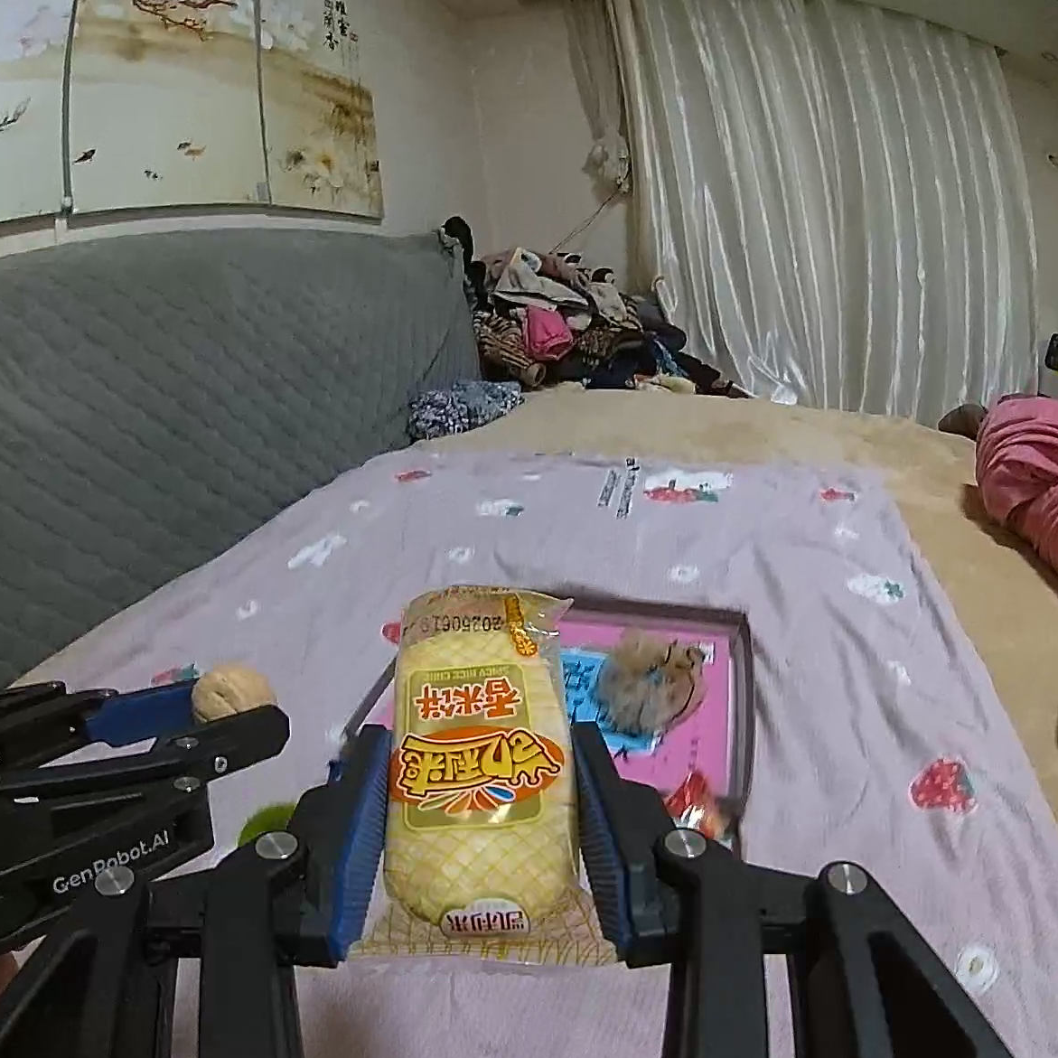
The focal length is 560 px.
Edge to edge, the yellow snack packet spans 4cm.
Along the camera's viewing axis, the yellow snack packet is 9cm out.
